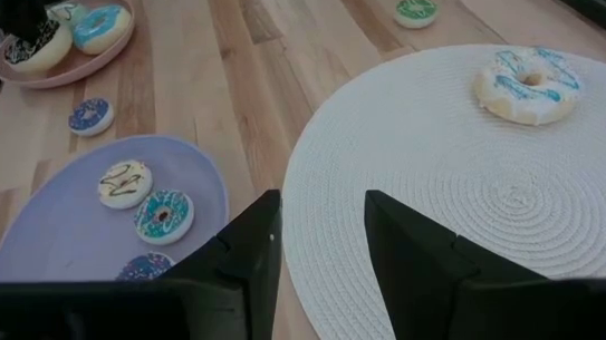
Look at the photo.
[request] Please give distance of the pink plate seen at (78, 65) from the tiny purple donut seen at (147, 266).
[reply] 33.3 cm
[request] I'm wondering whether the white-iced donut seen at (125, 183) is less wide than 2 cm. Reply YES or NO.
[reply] NO
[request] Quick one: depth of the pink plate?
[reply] 48.0 cm
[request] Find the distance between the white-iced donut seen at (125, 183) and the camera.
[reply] 32.5 cm
